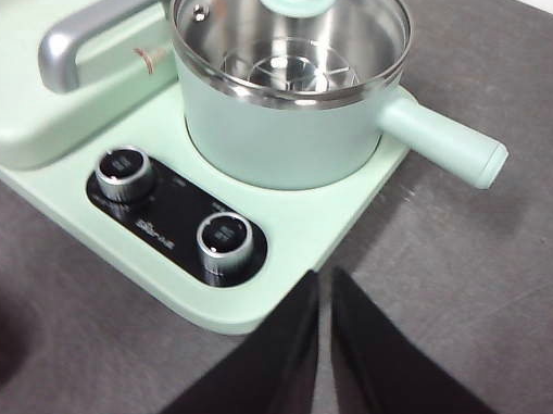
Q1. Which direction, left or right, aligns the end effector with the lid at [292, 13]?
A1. left

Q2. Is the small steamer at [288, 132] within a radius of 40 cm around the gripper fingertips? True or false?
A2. true

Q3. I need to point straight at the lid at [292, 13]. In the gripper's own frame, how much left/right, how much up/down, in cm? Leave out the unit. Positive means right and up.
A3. (-1.9, 5.2)

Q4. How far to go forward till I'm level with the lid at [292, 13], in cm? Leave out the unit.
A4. 20.9

